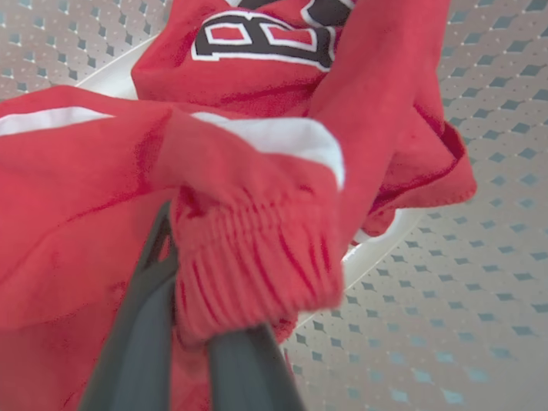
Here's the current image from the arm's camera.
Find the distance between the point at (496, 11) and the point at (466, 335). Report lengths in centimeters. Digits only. 13.9
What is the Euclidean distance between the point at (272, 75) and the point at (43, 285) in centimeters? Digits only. 11.8
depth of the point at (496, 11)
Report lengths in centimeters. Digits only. 17.6
